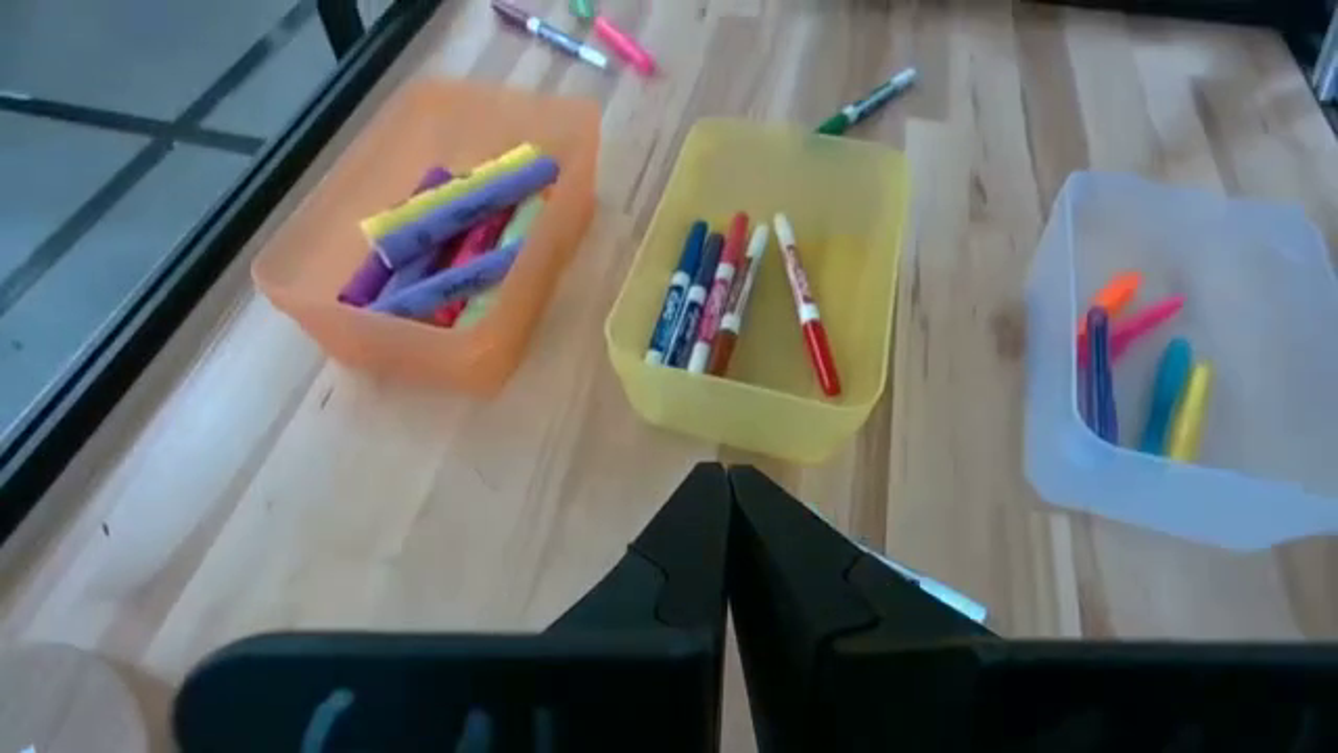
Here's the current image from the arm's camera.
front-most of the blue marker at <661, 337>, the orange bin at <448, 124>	the blue marker
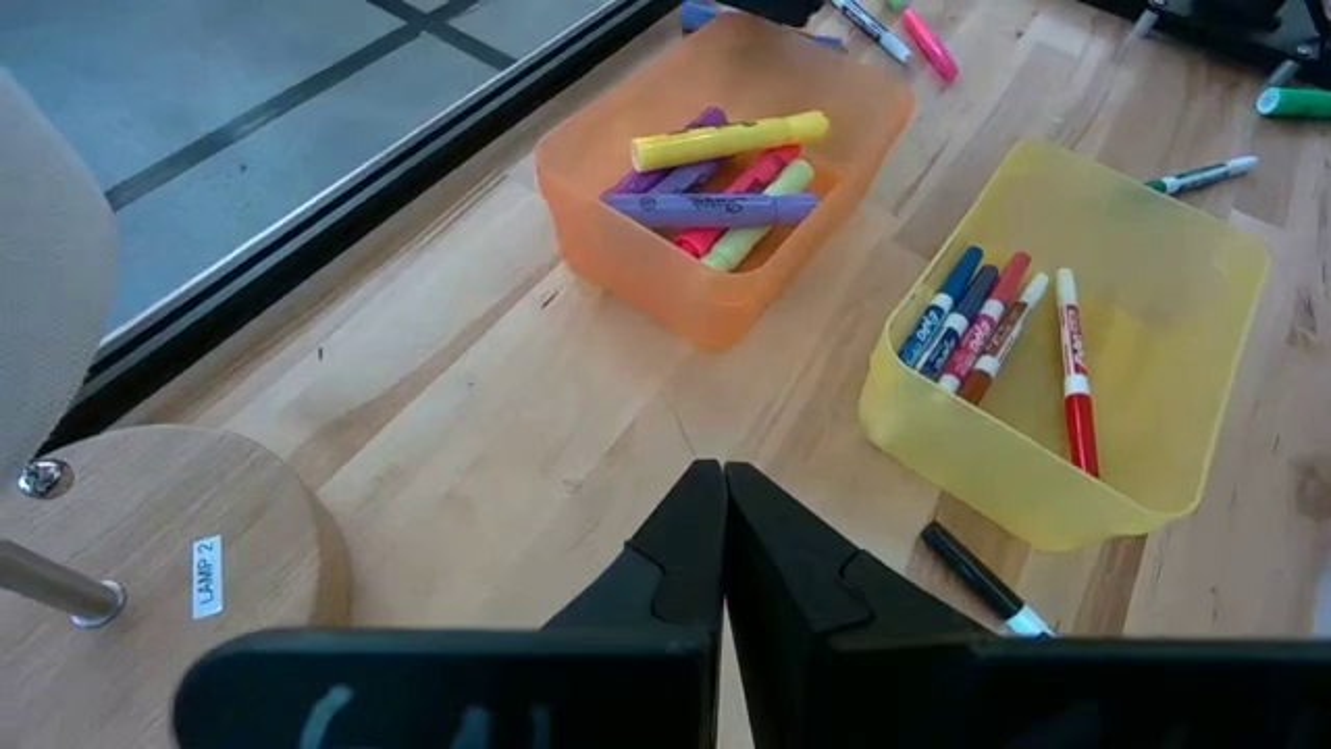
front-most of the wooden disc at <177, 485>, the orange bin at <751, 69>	the wooden disc
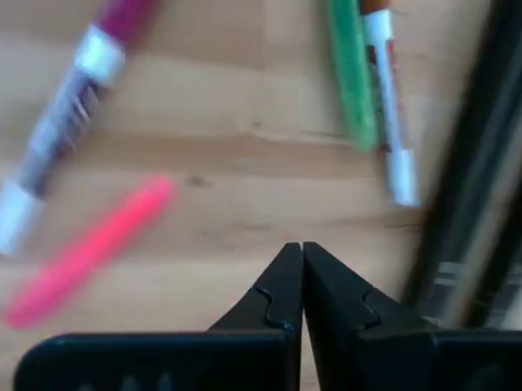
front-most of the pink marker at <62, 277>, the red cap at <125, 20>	the red cap
